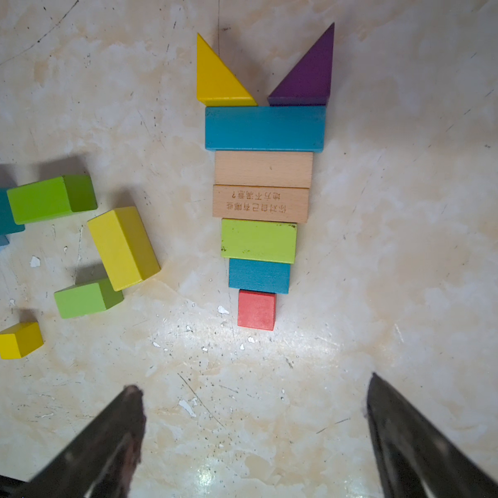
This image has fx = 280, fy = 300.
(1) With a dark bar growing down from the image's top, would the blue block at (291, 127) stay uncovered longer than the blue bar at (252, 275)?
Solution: no
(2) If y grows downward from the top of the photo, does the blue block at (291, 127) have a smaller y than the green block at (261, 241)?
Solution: yes
